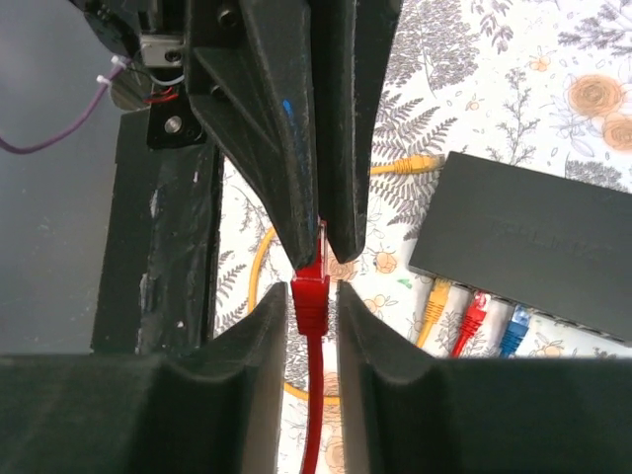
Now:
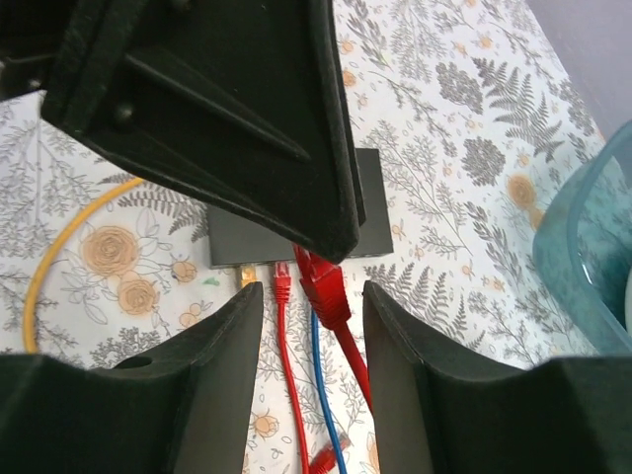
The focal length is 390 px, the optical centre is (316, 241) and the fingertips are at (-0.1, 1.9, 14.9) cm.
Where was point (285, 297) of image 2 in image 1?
[472, 332]
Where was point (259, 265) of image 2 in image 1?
[457, 285]
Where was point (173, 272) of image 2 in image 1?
[375, 259]
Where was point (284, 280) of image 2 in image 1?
[477, 313]
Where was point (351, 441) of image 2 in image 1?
out of view
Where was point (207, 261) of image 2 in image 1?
[407, 261]
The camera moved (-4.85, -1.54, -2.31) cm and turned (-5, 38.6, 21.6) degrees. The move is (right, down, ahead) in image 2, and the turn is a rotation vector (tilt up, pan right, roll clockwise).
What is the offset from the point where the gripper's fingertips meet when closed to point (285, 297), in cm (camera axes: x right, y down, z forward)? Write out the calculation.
In image 1: (472, 332)
Lens distortion: small
With the camera's turn undone = (472, 332) rotated by (5, -38.6, -21.6) degrees = (219, 282)
Disparity in x = 219 - 285 = -66 px
Pixels from centre = 219 - 316 = -97 px
Depth = (focal length * move right - pixels from centre * move ahead) / disparity = (390 * (-4.85) - (-97) * (-2.31)) / (-66) = (-1891.5 - 224.07) / (-66) = -2115.57 / (-66) = 32.1 cm
Right of the camera = (x - centre x) * depth / focal length = (285 - 316) * 32.1 / 390 = -2.6 cm
Down from the camera = (y - centre y) * depth / focal length = (297 - 241) * 32.1 / 390 = 4.6 cm
Offset = (right, down, depth) - fingertips = (-2.6, 4.6, 32.1) - (-0.1, 1.9, 14.9) = (-2.5, 2.7, 17.2) cm
Between the fingers? no
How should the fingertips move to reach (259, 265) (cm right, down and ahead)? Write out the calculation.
In image 1: (457, 285)
Lens distortion: small
With the camera's turn undone = (457, 285) rotated by (5, -38.6, -21.6) degrees = (190, 246)
Disparity in x = 190 - 259 = -69 px
Pixels from centre = 190 - 316 = -126 px
Depth = (focal length * move right - pixels from centre * move ahead) / disparity = (390 * (-4.85) - (-126) * (-2.31)) / (-69) = (-1891.5 - 291.06) / (-69) = -2182.56 / (-69) = 31.6 cm
Right of the camera = (x - centre x) * depth / focal length = (259 - 316) * 31.6 / 390 = -4.6 cm
Down from the camera = (y - centre y) * depth / focal length = (265 - 241) * 31.6 / 390 = 1.9 cm
Offset = (right, down, depth) - fingertips = (-4.6, 1.9, 31.6) - (-0.1, 1.9, 14.9) = (-4.5, 0.0, 16.7) cm
Between the fingers? no
